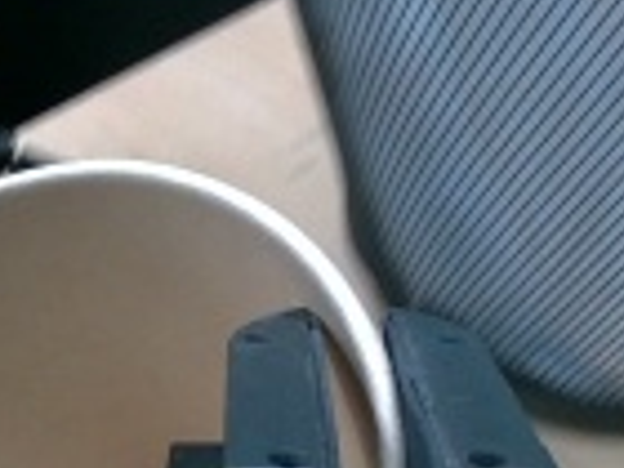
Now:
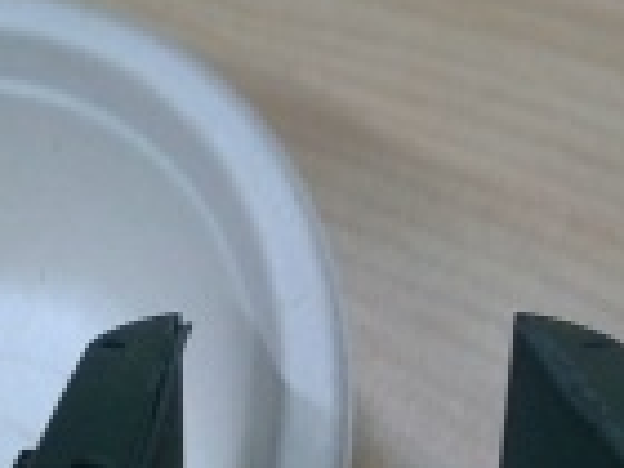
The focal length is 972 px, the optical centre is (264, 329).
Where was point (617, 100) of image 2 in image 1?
out of view
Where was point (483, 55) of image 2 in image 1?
out of view
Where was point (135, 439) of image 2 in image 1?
on the gripper
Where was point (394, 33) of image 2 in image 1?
out of view
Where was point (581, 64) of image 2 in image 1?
out of view
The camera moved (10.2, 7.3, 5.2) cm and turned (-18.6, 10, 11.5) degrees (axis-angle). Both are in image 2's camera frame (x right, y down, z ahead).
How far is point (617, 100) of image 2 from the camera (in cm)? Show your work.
Same point in image 1: out of view, so can't triangulate
Depth ≈ 16.1 cm
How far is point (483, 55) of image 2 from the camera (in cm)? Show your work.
Same point in image 1: out of view, so can't triangulate
Depth ≈ 17.1 cm
